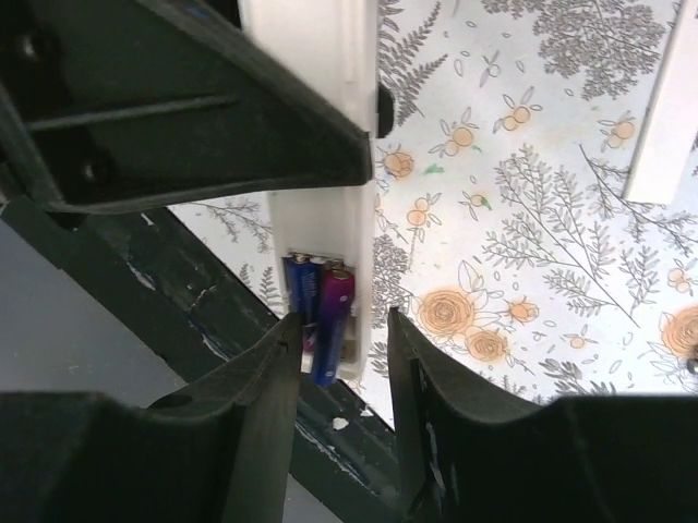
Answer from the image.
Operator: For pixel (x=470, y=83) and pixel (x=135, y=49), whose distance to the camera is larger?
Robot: Pixel (x=470, y=83).
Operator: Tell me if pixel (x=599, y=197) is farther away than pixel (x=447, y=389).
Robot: Yes.
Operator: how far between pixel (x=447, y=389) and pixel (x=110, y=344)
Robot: About 40.2 cm.
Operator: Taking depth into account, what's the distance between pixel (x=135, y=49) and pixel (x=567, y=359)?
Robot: About 33.0 cm.
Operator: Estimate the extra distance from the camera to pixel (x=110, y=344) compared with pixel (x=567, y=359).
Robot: About 7.9 cm.
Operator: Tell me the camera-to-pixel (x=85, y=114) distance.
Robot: About 10.1 cm.
